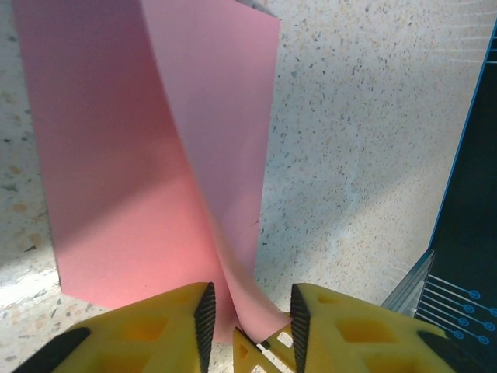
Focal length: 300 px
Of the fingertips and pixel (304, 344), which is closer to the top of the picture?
The fingertips.
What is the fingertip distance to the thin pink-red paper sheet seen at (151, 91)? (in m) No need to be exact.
Approximately 0.08 metres.
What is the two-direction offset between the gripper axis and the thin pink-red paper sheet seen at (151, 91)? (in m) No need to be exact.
Left: 0.04 metres, up: 0.05 metres.
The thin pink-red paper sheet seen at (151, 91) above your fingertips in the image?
Yes.
